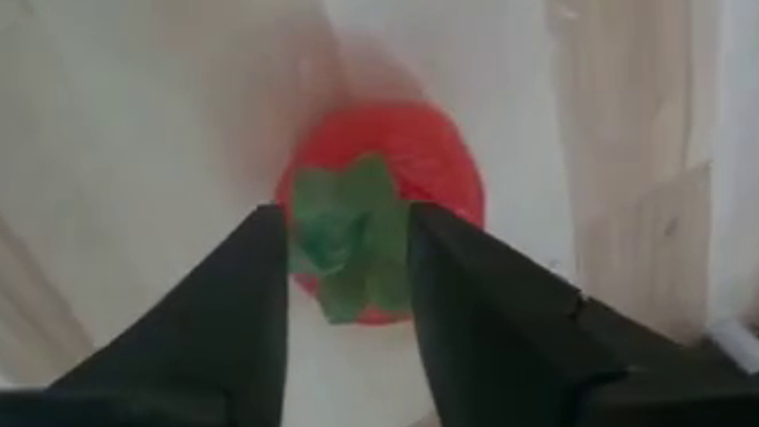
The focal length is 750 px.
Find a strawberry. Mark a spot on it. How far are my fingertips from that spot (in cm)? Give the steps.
Where the fingertips would meet: at (349, 231), depth ~ 10.9 cm
Strawberry: at (379, 159), depth ~ 12.3 cm
Forward = object depth - fingertip depth = 12.3 - 10.9 = 1.4 cm
Right of the fingertips ~ 0.6 cm
Down from the fingertips ~ -0.9 cm
Total distance = sqrt(forward**2 + right**2 + down**2) = sqrt(1.4**2 + 0.6**2 + (-0.9)**2) = 1.8 cm
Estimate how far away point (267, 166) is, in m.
0.15
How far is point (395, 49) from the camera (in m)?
0.14
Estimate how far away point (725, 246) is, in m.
0.22
